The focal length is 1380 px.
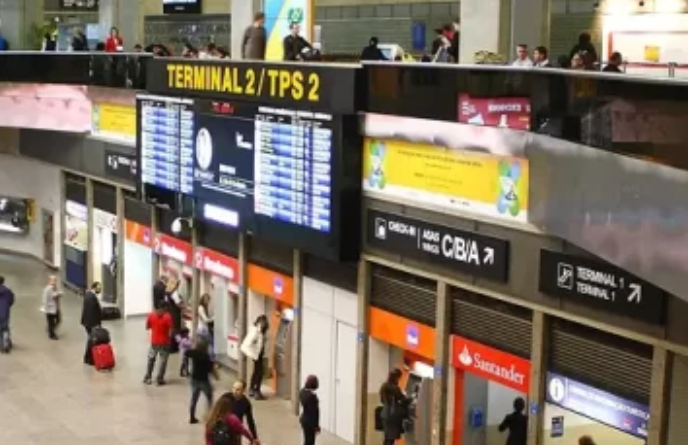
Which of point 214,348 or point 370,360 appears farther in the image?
point 214,348

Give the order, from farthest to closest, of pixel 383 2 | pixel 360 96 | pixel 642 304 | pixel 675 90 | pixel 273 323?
pixel 383 2 > pixel 273 323 > pixel 360 96 > pixel 642 304 > pixel 675 90

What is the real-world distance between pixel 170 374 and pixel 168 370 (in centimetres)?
27

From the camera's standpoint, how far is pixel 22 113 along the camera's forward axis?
94.5 feet

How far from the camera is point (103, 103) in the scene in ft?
85.6

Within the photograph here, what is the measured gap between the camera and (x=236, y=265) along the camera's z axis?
21576mm

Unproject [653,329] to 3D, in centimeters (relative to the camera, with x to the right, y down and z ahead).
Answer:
(285, 100, 1304)

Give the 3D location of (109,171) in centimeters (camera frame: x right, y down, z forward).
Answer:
(-450, -98, 2638)

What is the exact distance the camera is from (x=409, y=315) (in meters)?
17.3

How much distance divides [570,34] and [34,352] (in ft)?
41.6

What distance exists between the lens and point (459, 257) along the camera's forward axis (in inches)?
625

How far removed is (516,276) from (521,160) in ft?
4.10

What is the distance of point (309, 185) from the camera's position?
18.3m

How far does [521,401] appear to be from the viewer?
16139 millimetres

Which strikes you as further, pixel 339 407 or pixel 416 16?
pixel 416 16

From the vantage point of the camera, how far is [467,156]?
15.7 m

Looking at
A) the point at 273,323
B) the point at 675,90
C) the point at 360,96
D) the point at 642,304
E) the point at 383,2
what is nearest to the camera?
the point at 675,90

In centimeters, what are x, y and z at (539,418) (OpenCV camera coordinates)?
(207, 209, 1481)

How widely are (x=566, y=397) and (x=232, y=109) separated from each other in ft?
24.4

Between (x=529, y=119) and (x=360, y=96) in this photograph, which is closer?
(x=529, y=119)

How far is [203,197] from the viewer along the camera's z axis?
68.6 feet

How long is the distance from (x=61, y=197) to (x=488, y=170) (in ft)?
56.0

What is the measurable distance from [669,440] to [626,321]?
117cm
